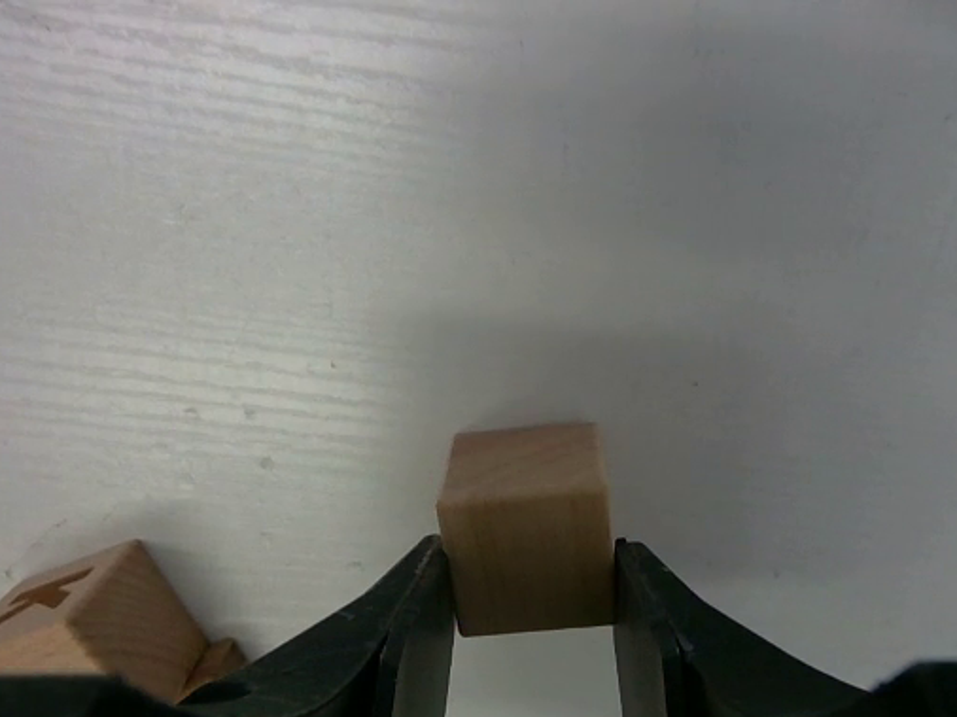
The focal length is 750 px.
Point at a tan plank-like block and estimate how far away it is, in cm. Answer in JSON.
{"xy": [524, 502], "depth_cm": 12.9}
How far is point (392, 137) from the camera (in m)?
0.129
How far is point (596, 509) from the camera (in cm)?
12.9
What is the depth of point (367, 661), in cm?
8.4
